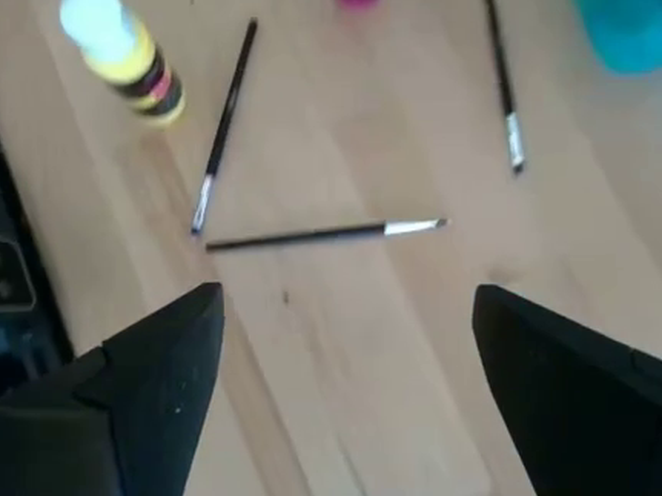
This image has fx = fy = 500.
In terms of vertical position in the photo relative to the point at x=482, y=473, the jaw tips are further up.
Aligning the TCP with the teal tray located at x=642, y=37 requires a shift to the right.
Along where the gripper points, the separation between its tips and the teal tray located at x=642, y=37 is 0.19 metres.
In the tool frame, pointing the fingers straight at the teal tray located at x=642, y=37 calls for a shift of 0.17 metres to the right and 0.05 metres up.
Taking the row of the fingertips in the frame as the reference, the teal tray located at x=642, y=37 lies above it.
